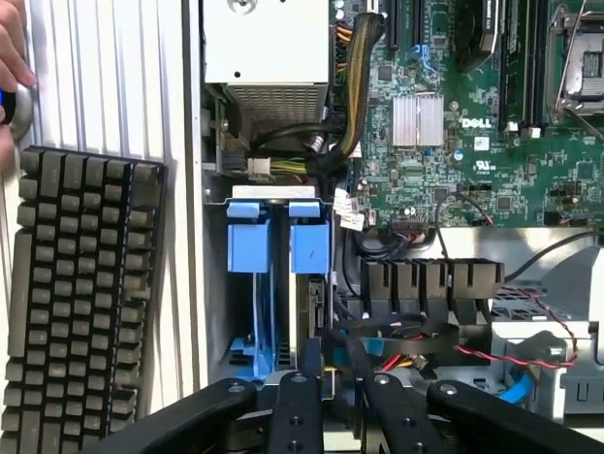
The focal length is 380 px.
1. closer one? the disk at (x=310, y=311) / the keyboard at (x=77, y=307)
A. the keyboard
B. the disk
B
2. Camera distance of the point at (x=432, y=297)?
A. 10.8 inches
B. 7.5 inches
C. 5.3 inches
A
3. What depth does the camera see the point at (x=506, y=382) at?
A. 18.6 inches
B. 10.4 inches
B
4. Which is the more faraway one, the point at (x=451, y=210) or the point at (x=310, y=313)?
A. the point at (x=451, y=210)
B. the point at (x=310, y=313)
A
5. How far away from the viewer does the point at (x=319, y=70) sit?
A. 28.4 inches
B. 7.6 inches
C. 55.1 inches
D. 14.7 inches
B
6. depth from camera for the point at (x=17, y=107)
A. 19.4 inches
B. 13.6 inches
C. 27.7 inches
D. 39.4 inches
B
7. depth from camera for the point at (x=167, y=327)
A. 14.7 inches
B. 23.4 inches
A
